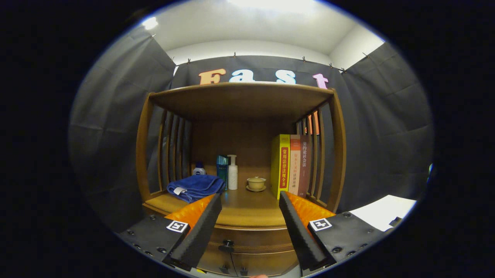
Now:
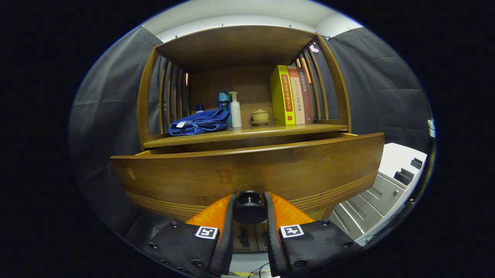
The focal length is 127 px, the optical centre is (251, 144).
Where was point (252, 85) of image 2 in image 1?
[253, 145]
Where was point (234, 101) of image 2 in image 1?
[232, 165]
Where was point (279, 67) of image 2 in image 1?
[281, 137]
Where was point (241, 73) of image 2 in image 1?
[244, 131]
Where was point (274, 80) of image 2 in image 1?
[275, 150]
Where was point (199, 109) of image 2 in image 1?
[198, 166]
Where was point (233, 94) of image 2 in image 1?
[232, 157]
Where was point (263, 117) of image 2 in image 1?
[257, 186]
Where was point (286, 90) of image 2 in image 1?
[284, 166]
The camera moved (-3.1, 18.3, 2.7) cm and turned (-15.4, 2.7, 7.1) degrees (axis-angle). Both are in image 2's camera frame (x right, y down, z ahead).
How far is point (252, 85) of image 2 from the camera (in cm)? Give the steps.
Same point in image 1: (253, 145)
Lens distortion: too large to triangulate
Depth ≈ 56.5 cm
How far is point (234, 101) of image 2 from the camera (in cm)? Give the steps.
Same point in image 1: (232, 165)
Lens distortion: too large to triangulate
Depth ≈ 54.0 cm
